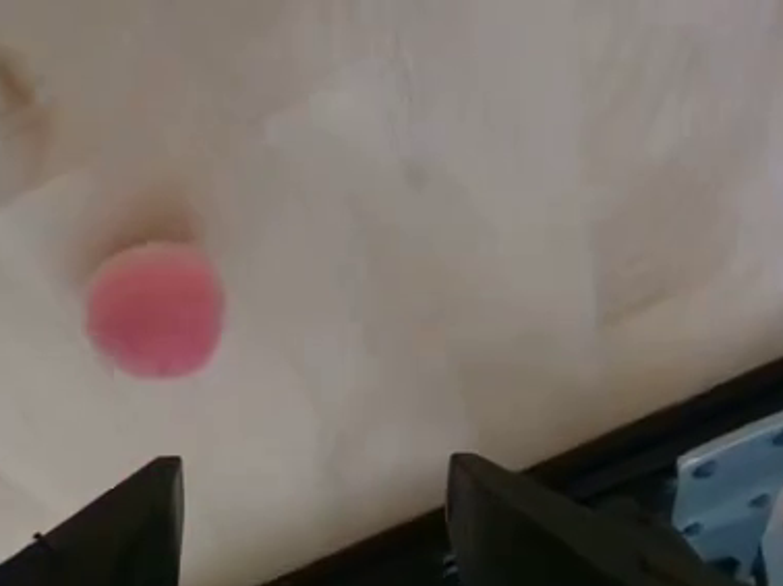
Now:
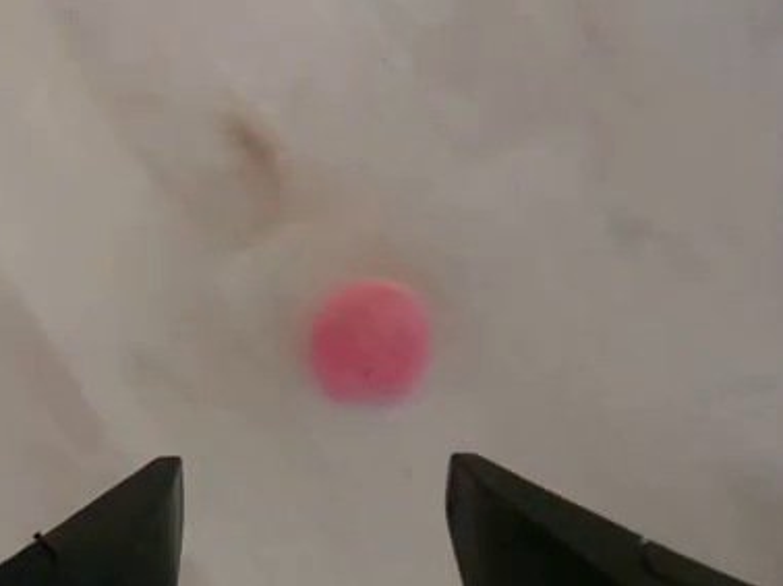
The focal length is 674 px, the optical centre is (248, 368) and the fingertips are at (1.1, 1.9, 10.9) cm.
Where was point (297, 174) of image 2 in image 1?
[70, 120]
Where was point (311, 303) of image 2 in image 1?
[93, 256]
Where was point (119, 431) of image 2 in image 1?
out of view
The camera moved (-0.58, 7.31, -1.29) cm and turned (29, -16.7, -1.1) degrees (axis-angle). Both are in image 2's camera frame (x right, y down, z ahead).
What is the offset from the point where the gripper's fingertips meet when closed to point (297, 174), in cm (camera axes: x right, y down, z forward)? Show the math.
In image 1: (70, 120)
Lens distortion: small
Without the rotation = (70, 120) rotated by (-29, 16.7, 1.1) degrees = (279, 475)
Disparity in y = 475 − 174 = 301 px
Pixels from centre = 475 − 368 = 107 px
Depth = (focal length × move down − pixels from centre × move ahead) ÷ disparity = (674 × 7.31 − 107 × (-1.29)) ÷ 301 = (4926.94 − (-138.03)) ÷ 301 = 5064.97 ÷ 301 = 16.8 cm
Right of the camera = (x − centre x) × depth ÷ focal length = (297 − 248) × 16.8 ÷ 674 = 1.2 cm
Down from the camera = (y − centre y) × depth ÷ focal length = (174 − 368) × 16.8 ÷ 674 = -4.8 cm
Offset = (right, down, depth) − fingertips = (1.2, -4.8, 16.8) − (1.1, 1.9, 10.9) = (0.1, -6.7, 5.9) cm
Between the fingers? no
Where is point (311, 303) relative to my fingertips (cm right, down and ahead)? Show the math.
In image 1: (93, 256)
Lens distortion: small
Without the rotation = (93, 256) rotated by (-29, 16.7, 1.1) degrees = (293, 608)
Disparity in y = 608 − 303 = 305 px
Pixels from centre = 608 − 368 = 240 px
Depth = (focal length × move down − pixels from centre × move ahead) ÷ disparity = (674 × 7.31 − 240 × (-1.29)) ÷ 305 = (4926.94 − (-309.6)) ÷ 305 = 5236.54 ÷ 305 = 17.2 cm
Right of the camera = (x − centre x) × depth ÷ focal length = (311 − 248) × 17.2 ÷ 674 = 1.6 cm
Down from the camera = (y − centre y) × depth ÷ focal length = (303 − 368) × 17.2 ÷ 674 = -1.7 cm
Offset = (right, down, depth) − fingertips = (1.6, -1.7, 17.2) − (1.1, 1.9, 10.9) = (0.5, -3.6, 6.3) cm
Between the fingers? no
